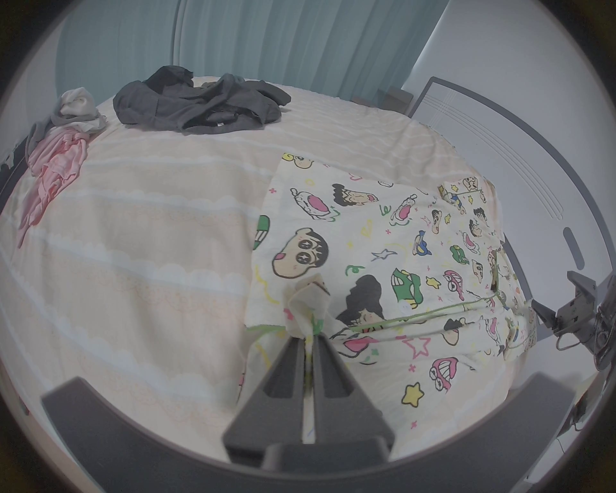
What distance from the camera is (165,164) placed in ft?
0.544

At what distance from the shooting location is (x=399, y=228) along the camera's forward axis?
0.204 m

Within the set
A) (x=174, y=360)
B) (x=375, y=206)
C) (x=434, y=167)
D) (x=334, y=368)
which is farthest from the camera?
(x=434, y=167)

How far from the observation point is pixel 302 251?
138mm

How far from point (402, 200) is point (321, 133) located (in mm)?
245

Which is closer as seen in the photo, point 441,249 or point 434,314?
point 434,314

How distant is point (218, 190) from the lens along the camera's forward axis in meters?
0.163

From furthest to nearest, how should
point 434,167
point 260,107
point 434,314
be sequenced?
point 434,167 → point 260,107 → point 434,314

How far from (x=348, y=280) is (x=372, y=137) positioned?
50.0cm

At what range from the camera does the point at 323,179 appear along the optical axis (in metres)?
0.215

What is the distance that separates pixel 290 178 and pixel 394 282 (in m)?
0.167

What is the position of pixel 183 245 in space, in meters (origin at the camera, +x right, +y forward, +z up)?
(-0.107, 0.123, 0.001)

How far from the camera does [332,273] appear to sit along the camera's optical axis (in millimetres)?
133

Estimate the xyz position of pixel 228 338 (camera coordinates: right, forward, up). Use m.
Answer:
(-0.055, 0.101, -0.064)

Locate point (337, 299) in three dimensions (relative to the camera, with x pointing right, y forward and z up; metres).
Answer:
(0.023, 0.120, -0.039)

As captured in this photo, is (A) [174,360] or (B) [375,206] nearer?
(A) [174,360]

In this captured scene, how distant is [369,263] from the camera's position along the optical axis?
15.4cm

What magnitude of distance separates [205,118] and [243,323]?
1.125 ft

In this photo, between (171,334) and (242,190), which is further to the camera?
(242,190)

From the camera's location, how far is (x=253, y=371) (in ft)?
0.306

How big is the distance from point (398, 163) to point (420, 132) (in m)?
0.310

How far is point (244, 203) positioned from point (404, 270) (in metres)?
0.184

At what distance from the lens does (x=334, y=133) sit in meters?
0.361
